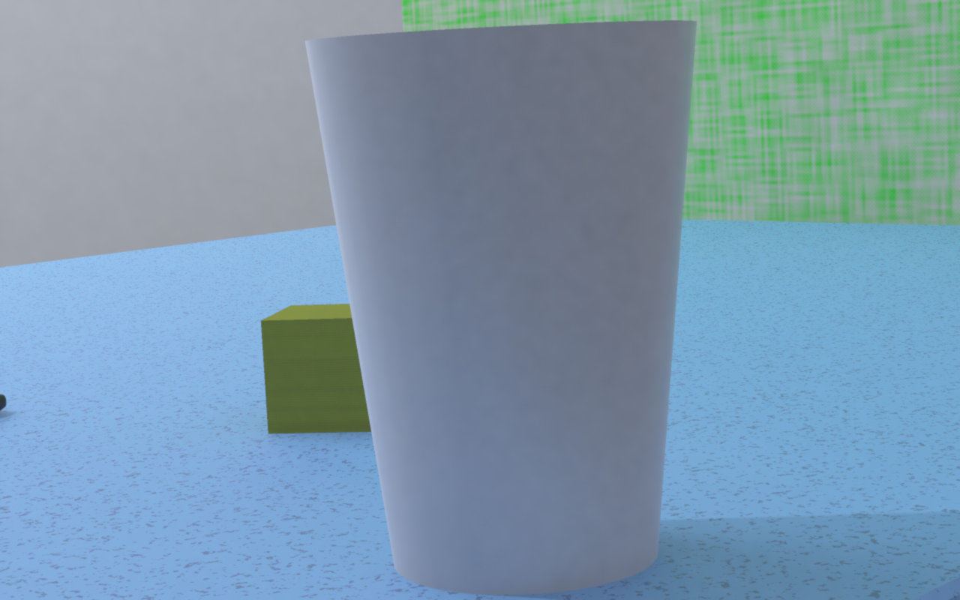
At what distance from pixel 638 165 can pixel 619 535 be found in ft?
0.227

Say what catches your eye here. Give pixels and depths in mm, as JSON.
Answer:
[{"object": "cube", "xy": [313, 371], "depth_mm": 487}]

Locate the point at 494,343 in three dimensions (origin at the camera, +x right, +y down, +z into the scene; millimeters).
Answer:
(3, 8, 316)

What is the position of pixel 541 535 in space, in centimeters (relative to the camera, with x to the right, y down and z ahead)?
(1.1, 4.3, 32.4)

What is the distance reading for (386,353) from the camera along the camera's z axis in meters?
0.328

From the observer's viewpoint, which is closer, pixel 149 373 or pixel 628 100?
pixel 628 100

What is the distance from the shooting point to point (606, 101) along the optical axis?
31.0 centimetres

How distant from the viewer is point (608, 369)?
0.322 metres

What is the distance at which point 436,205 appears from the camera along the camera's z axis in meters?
0.312

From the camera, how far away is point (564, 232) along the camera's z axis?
312mm

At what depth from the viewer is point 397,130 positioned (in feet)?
1.025

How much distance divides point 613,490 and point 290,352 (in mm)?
178

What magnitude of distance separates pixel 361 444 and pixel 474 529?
0.149 metres

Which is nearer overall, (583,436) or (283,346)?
(583,436)

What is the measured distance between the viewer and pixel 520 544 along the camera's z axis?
1.064 feet

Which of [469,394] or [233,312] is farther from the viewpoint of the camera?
[233,312]

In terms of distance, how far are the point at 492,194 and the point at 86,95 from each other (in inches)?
109.30

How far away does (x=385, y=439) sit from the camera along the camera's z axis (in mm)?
335
